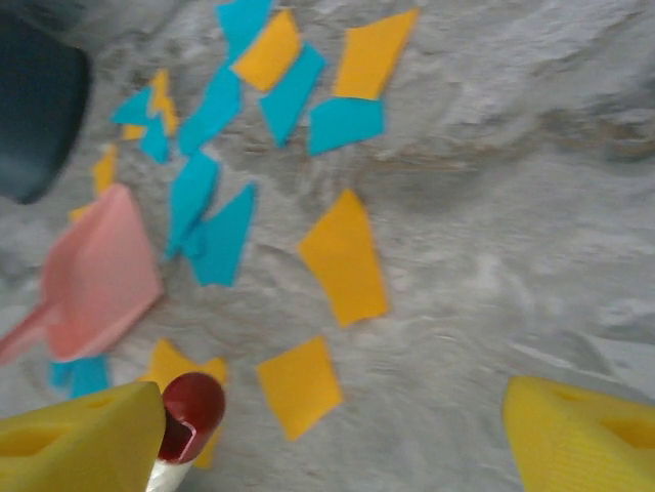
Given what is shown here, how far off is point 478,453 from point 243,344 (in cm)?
15.8

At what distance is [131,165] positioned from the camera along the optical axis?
409 mm

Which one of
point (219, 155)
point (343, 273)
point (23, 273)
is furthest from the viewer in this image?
point (23, 273)

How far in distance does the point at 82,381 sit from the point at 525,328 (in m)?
0.386

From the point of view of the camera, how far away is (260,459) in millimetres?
243

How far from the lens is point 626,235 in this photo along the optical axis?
16.5 cm

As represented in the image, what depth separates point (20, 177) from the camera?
0.494m

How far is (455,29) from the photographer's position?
9.06 inches

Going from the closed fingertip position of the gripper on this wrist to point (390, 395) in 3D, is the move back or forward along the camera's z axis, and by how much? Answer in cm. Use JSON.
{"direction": "forward", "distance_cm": 11.3}

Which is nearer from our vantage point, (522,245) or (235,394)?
(522,245)

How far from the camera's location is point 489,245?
0.195m

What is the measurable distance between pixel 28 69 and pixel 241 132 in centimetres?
32.9

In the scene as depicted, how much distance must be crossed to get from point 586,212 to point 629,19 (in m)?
0.092

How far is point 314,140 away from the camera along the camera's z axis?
272mm

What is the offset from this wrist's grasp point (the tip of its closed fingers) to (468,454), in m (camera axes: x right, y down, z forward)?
(0.062, 0.059, 0.087)

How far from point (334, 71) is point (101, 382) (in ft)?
1.081

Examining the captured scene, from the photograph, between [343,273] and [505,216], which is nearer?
[505,216]

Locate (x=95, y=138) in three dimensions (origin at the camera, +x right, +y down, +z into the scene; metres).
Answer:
(-0.278, -0.128, 0.472)

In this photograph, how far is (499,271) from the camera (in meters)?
0.190

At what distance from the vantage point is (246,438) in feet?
0.830

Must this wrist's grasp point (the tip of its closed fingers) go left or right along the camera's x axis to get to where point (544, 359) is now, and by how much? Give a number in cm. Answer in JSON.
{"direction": "right", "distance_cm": 9.3}

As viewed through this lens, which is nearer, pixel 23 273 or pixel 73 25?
pixel 23 273

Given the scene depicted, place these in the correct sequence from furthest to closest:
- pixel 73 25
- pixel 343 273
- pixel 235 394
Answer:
pixel 73 25 > pixel 235 394 > pixel 343 273

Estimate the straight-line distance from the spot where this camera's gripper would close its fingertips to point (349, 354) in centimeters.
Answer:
13.4

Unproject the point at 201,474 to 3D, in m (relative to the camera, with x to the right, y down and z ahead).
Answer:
(-0.086, 0.154, 0.268)

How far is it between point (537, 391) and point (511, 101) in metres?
0.170

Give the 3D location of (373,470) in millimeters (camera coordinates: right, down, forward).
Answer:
(23, 115, 203)
